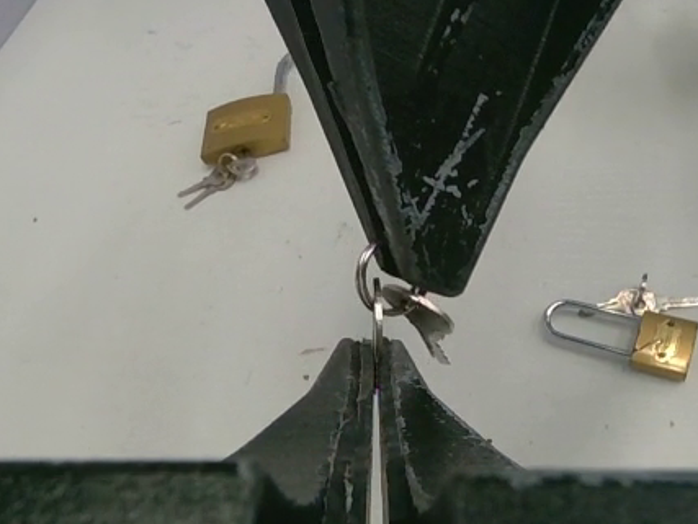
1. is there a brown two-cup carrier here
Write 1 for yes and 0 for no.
0
